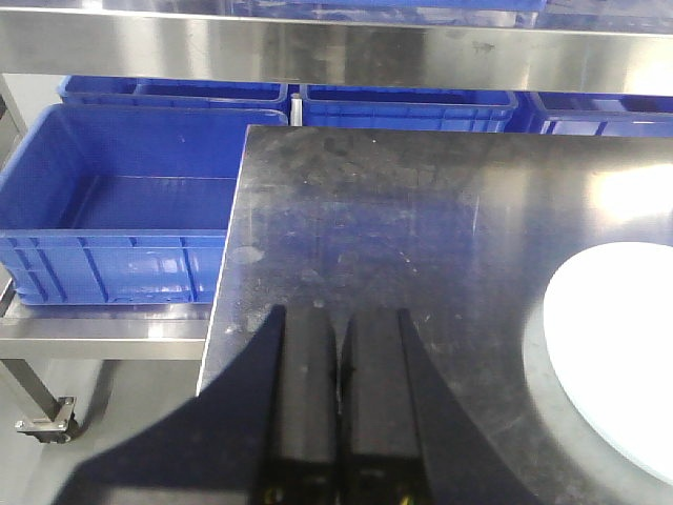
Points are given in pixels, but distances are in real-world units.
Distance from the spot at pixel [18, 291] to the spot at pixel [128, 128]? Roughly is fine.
33 cm

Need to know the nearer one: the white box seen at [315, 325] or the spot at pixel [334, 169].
Not in the image

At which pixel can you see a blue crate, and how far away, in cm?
[117, 210], 95 cm

